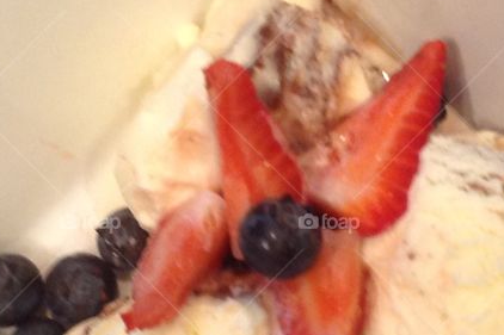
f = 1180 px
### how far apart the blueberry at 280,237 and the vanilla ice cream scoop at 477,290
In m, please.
Estimated: 0.038 m.

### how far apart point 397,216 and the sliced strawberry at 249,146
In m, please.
Estimated: 0.030 m.

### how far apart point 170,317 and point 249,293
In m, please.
Estimated: 0.015 m.

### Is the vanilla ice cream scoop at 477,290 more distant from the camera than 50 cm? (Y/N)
N

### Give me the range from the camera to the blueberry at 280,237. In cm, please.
20.6 cm, roughly.

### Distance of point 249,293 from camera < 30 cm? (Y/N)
Y

